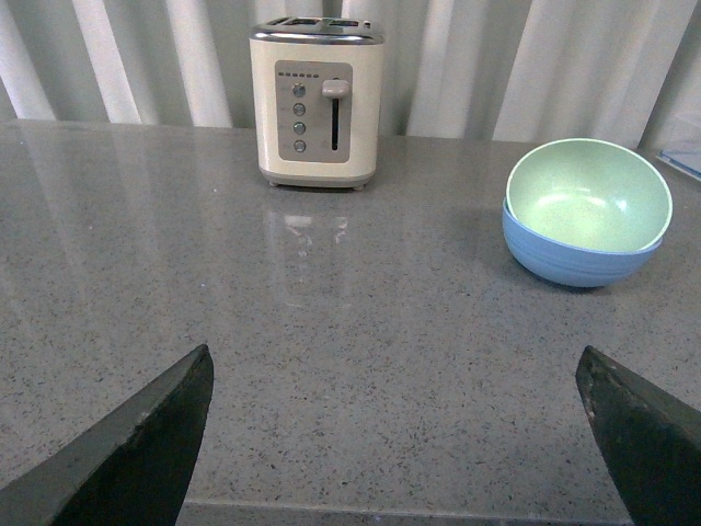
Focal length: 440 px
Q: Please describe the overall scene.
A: A cream toaster with a grey control panel stands towards the back of a grey countertop, in front of a pale curtain. Two nested bowls are on the right, and part of another item is visible at the right edge. Two dark gripper fingers extend into the view from the lower corners.
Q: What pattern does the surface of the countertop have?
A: The countertop has a fine speckled pattern.
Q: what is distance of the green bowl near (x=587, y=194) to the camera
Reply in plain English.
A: The range from the camera to the green bowl near (x=587, y=194) is 423 millimeters.
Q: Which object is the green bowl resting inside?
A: The green bowl is resting inside the blue bowl.
